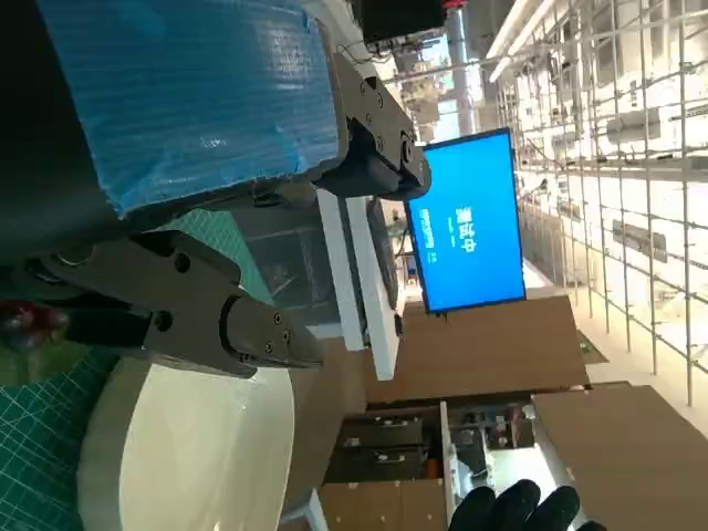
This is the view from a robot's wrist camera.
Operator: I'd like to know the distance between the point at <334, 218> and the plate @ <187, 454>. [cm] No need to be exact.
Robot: About 100 cm.
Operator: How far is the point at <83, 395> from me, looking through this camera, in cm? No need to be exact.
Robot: About 27 cm.
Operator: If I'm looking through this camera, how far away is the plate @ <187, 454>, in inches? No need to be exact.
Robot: About 15 in.
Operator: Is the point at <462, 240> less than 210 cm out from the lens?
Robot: Yes.
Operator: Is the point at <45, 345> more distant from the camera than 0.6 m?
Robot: No.
